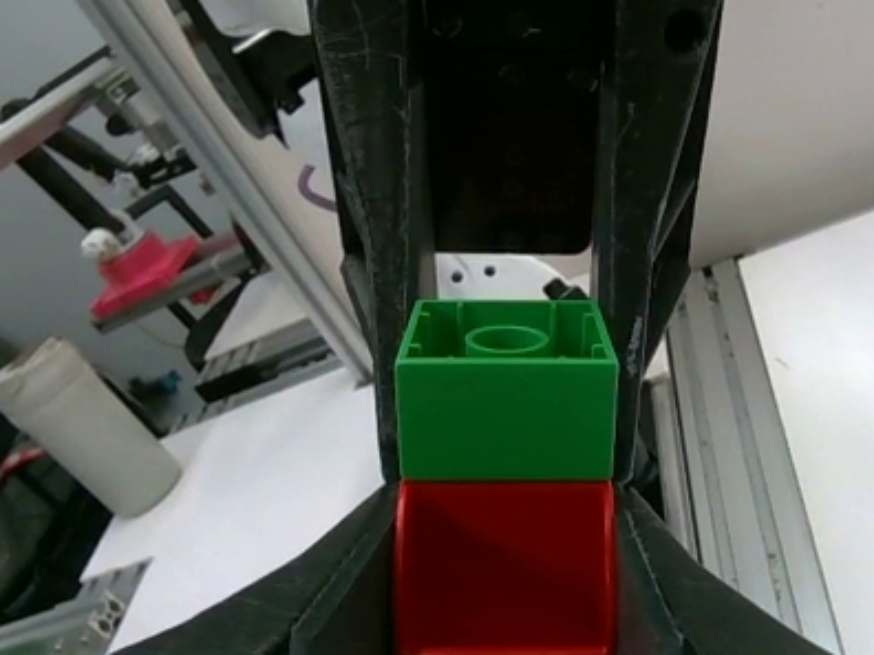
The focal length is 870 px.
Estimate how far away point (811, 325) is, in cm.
64.5
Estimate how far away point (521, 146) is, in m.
0.197
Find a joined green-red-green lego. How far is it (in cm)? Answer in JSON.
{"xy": [506, 382], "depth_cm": 12.4}
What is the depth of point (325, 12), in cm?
15.6
